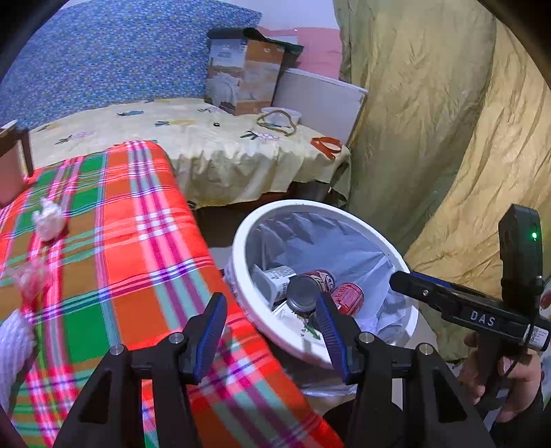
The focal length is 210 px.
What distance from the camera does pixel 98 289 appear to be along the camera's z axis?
132 mm

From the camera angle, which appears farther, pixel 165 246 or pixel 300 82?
pixel 300 82

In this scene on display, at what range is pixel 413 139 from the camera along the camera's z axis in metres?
0.692

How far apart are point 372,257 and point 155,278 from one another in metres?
0.296

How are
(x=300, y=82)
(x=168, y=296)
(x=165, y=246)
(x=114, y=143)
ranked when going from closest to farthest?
(x=168, y=296) → (x=165, y=246) → (x=114, y=143) → (x=300, y=82)

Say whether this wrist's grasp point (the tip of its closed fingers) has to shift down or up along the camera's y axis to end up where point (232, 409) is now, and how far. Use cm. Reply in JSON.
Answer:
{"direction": "down", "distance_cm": 7.6}

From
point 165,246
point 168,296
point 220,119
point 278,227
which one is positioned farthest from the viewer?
point 220,119

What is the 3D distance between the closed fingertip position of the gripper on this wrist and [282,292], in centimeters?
16.9

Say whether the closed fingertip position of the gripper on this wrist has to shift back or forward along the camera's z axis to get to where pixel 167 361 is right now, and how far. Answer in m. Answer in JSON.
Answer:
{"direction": "back", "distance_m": 0.072}

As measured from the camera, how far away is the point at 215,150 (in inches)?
22.88

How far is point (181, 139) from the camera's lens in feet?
1.922

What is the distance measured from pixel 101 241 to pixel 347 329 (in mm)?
229

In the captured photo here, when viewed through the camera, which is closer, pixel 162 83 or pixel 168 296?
pixel 168 296

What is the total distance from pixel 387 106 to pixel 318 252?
870 mm

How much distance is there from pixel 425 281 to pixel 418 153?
33.48 inches

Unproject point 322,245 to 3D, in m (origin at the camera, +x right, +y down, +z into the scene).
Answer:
(0.081, 0.007, 0.344)

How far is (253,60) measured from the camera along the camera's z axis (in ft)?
2.809

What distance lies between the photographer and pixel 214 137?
644 mm

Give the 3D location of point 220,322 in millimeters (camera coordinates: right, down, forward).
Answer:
(-27, 42, 102)

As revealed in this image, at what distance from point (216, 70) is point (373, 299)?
1.460 meters

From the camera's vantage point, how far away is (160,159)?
0.322 metres

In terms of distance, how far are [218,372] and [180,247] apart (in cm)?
12.2

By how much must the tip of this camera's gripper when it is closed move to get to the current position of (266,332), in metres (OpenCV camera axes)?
(-0.005, 0.038, 0.029)

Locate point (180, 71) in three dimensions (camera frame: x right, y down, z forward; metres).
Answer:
(-0.611, -1.118, 0.961)

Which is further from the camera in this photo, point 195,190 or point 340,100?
point 340,100

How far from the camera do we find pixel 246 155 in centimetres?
63.5

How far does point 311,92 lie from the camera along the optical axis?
101.8cm
